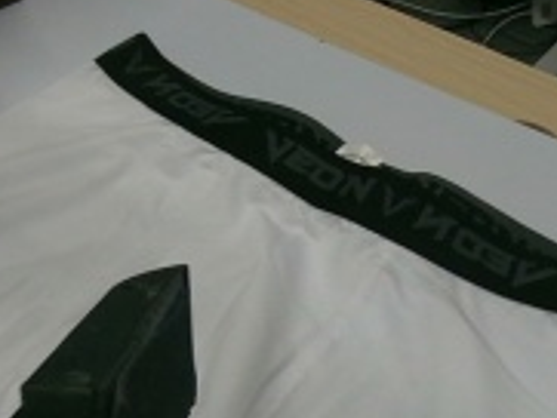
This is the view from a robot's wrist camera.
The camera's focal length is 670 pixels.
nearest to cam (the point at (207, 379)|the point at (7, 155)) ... the point at (207, 379)
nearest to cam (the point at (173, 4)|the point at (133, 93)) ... the point at (133, 93)
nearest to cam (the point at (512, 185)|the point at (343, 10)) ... the point at (512, 185)
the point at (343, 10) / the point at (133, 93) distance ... 19cm
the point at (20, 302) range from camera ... 30cm
